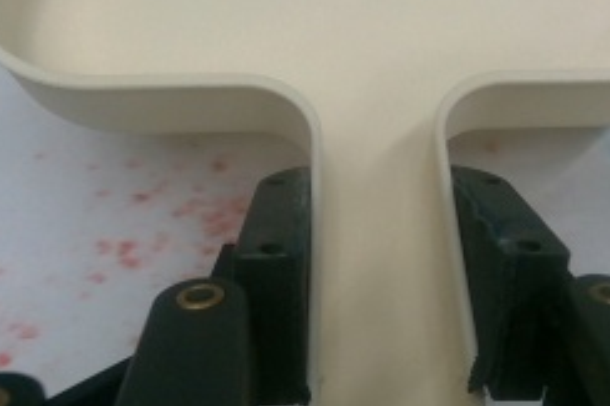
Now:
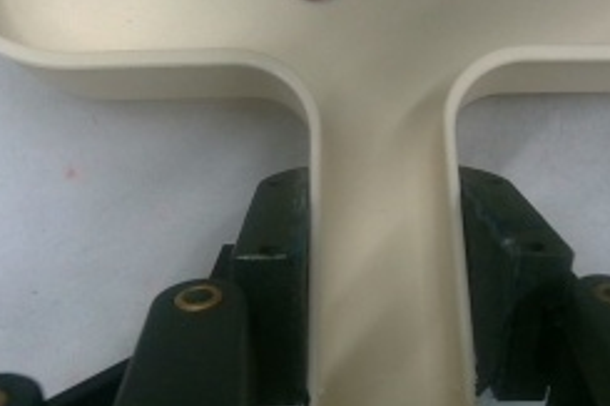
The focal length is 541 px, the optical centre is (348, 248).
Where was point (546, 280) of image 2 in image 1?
on the gripper
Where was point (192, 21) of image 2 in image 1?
out of view
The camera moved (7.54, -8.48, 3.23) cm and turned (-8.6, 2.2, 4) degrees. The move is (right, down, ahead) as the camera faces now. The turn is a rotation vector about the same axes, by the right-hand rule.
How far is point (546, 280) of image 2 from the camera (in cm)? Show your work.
Match in image 1: it moves with the camera, so can't triangulate
Depth by eye ≈ 7.0 cm
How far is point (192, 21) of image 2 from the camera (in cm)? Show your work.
Match in image 1: out of view, so can't triangulate
Depth by eye ≈ 10.6 cm
